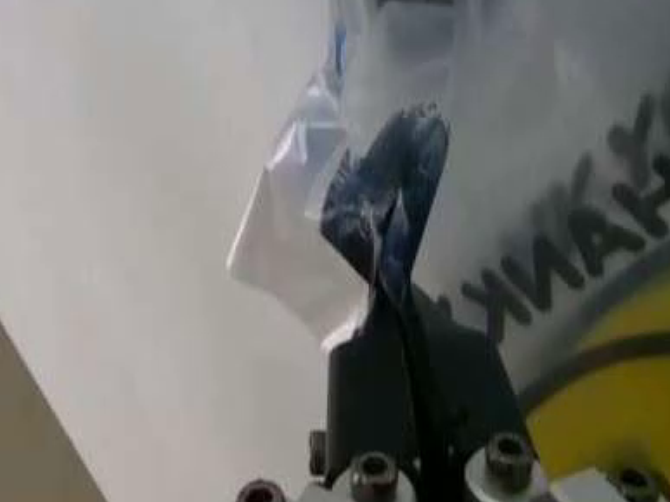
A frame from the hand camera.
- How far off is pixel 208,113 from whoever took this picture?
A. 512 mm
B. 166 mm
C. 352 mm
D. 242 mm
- C.
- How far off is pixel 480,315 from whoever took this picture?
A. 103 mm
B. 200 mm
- B.
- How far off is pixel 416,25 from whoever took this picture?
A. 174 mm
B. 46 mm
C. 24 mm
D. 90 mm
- A.
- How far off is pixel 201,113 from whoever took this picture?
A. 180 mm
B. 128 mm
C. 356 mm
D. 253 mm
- C.
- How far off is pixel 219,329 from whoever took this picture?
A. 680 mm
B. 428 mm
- B.
